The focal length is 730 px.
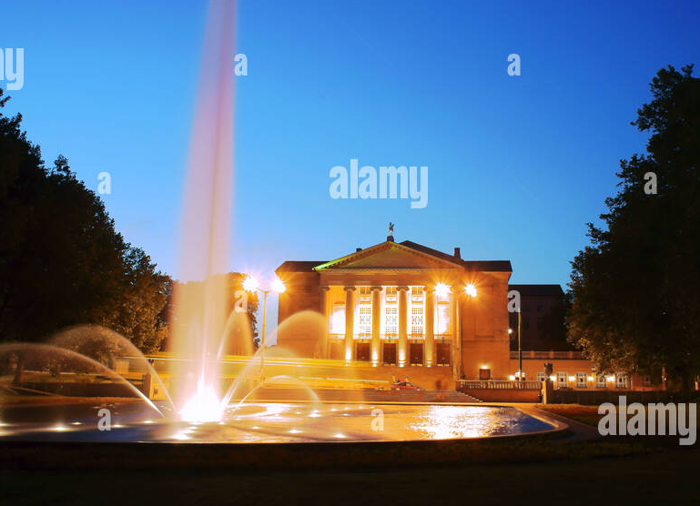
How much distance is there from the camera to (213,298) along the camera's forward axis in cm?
2572

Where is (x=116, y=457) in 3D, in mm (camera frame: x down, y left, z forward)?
(3552, 4069, 13046)

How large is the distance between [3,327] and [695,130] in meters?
40.0

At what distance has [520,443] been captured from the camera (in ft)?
53.6

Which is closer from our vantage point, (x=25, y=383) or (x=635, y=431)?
(x=635, y=431)

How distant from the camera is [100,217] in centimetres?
5442

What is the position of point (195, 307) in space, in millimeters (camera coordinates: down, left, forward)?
(1762, 5066, 24270)

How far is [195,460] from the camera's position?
12.9m

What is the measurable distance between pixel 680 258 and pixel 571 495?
26.2m

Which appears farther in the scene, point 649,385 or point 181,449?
point 649,385

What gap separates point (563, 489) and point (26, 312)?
39631 millimetres

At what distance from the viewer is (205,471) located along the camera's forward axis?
40.0ft

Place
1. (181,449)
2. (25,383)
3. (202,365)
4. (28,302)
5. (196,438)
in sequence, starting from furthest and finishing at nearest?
(25,383) > (28,302) > (202,365) > (196,438) > (181,449)

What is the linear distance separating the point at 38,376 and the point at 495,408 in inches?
1951

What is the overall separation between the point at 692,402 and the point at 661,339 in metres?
5.07

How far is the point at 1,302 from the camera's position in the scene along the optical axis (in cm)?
4452

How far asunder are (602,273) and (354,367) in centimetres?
3390

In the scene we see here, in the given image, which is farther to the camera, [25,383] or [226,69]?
[25,383]

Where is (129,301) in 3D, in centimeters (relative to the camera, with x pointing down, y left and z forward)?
(355, 1619, 5463)

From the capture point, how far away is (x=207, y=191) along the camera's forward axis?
25623 mm

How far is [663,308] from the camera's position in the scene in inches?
1606

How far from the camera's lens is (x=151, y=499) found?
31.3 feet

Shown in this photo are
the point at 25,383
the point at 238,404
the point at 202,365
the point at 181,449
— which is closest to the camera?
the point at 181,449
